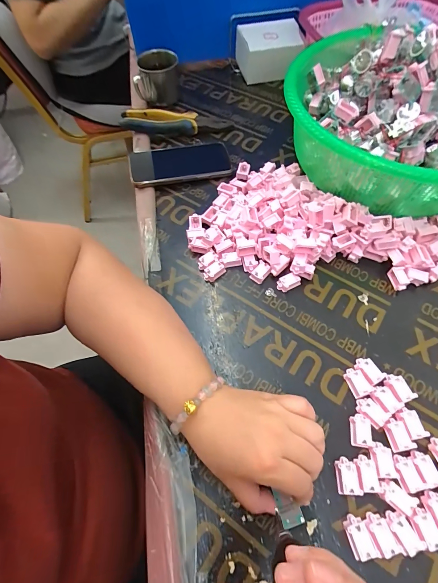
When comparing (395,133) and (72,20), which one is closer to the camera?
(395,133)

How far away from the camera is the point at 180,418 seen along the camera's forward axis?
264mm

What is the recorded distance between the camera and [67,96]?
926mm

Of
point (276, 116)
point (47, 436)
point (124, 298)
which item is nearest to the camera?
point (47, 436)

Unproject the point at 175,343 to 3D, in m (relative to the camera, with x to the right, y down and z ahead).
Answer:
(-0.044, 0.052, 0.289)

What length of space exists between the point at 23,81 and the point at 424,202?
113.9cm

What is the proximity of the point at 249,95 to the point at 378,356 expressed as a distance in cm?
53.7

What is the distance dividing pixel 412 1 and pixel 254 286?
2.311 feet

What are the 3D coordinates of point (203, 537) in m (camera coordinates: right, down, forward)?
(-0.014, 0.223, 0.260)

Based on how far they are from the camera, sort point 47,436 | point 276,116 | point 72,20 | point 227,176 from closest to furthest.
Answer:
point 47,436 < point 227,176 < point 276,116 < point 72,20

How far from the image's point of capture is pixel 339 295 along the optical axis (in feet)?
1.210

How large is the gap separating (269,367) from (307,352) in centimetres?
4.9

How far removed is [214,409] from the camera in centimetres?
26.0

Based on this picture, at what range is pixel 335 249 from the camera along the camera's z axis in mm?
376

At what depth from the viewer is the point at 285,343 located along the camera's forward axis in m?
0.342

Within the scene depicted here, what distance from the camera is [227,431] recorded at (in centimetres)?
24.6

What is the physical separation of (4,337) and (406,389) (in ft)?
1.374

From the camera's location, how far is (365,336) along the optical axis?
343 mm

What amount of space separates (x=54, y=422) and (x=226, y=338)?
0.192 meters

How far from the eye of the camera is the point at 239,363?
33.1 centimetres

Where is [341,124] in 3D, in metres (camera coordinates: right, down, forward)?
(0.160, -0.220, 0.377)

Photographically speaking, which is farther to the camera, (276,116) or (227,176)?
(276,116)

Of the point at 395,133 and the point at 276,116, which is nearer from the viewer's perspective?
the point at 395,133
